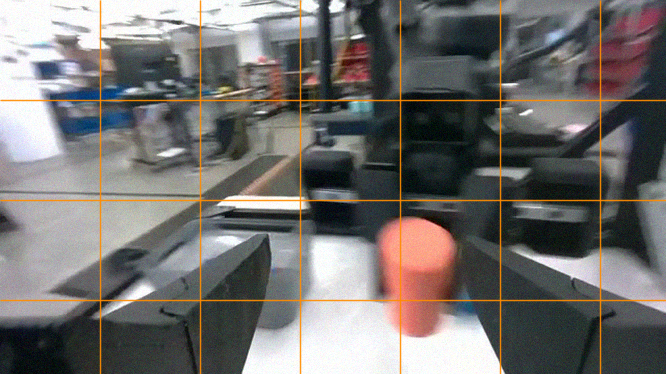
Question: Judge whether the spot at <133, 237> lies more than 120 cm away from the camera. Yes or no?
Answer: yes

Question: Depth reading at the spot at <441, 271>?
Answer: 14 cm

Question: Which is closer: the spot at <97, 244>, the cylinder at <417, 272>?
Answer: the cylinder at <417, 272>

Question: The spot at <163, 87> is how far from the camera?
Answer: 372 cm

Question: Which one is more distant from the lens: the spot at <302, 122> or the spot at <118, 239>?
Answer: the spot at <302, 122>

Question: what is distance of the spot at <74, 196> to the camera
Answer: 342 cm

